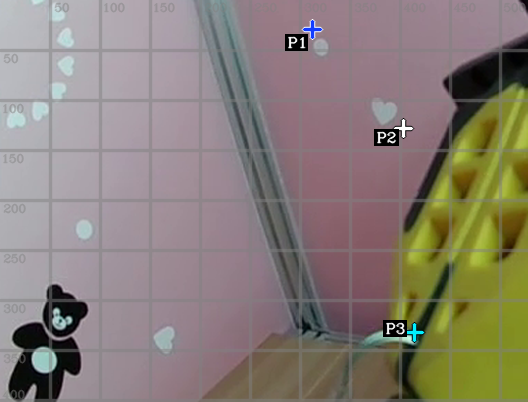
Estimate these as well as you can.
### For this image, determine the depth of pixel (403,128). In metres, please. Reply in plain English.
It's roughly 0.709 m from the lens.

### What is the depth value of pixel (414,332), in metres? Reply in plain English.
It's about 0.094 m away.

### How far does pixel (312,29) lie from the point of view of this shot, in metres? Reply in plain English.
I'd estimate 0.739 m.

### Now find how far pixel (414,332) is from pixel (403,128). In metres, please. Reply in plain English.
Straight line: 0.643 m.

